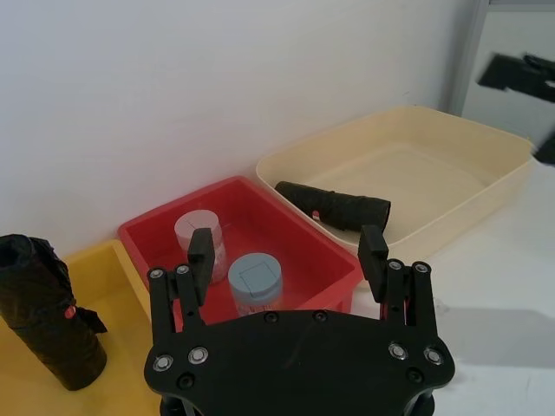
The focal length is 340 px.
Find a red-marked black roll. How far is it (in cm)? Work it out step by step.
Location: (343, 211)
Edges: (328, 223), (333, 192)
Size in pixels = sqrt((333 - 328)**2 + (223 - 192)**2) = 31 px
Physical size ~ 4.5 cm
Distance = focal length * physical size / size in pixels = 340 * 4.5 / 31 = 49.4 cm
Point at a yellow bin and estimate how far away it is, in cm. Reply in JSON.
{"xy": [102, 273], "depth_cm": 40.0}
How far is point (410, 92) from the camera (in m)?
0.737
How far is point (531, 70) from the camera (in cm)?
19.2
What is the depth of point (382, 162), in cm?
62.8
